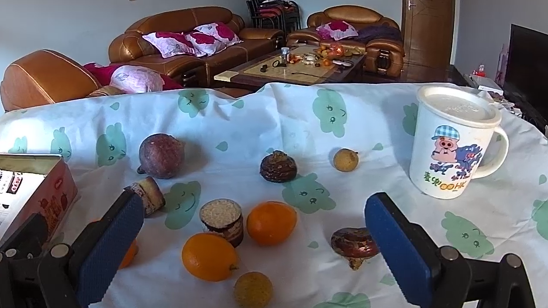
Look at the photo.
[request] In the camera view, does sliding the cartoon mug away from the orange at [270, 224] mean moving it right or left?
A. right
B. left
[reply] A
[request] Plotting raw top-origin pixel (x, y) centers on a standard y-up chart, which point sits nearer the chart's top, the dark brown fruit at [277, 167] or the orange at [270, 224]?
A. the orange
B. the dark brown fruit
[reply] A
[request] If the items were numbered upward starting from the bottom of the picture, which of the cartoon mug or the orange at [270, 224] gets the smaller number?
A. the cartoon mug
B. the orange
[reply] B
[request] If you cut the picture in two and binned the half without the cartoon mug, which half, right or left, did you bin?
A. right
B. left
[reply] B
